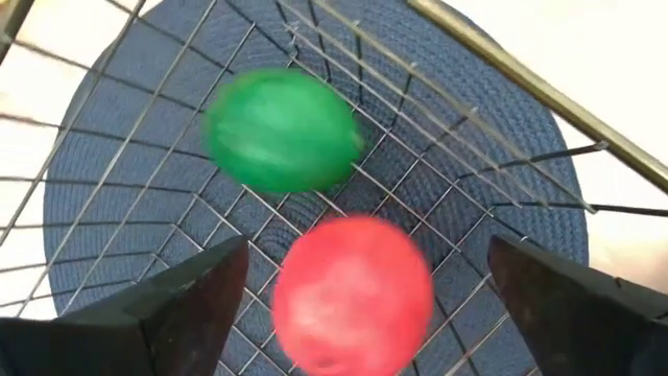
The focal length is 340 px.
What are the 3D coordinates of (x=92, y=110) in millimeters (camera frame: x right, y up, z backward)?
(-179, 58, -245)

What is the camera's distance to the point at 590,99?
0.18 m

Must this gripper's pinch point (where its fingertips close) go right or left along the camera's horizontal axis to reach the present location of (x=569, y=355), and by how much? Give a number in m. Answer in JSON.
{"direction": "right", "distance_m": 0.042}

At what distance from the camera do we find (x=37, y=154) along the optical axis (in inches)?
10.27

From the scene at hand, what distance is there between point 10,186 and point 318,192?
0.26 metres

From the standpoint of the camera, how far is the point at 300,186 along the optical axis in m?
0.16

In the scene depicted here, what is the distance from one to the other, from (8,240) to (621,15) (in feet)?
1.48

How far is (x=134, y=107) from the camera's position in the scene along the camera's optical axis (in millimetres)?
238

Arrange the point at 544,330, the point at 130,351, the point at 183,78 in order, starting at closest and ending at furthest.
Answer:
the point at 130,351
the point at 544,330
the point at 183,78

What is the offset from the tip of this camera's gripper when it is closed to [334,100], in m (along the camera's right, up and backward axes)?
(-0.011, 0.060, -0.048)

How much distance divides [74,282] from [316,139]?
0.811 feet

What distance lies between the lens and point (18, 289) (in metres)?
0.28

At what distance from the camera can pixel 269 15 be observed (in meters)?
0.21

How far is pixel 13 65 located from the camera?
0.845 feet

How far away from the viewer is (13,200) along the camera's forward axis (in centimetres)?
26.9

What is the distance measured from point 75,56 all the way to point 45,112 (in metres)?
0.05

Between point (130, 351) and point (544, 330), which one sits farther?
point (544, 330)

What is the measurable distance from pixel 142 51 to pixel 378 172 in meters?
0.18

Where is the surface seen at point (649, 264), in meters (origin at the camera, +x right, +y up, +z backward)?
(0.175, -0.042, -0.186)

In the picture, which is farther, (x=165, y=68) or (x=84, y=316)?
(x=165, y=68)

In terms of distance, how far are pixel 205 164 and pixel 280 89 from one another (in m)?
0.11

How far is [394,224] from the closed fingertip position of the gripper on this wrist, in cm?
10.6

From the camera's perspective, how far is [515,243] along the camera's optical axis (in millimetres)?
95

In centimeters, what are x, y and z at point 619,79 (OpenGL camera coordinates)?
(15.4, 6.0, -18.1)

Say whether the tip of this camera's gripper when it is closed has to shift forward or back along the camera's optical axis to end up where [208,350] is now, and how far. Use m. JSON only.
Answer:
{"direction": "back", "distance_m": 0.028}

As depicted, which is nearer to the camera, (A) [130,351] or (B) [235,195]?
(A) [130,351]

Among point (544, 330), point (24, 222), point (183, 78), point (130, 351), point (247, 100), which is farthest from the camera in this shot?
point (24, 222)
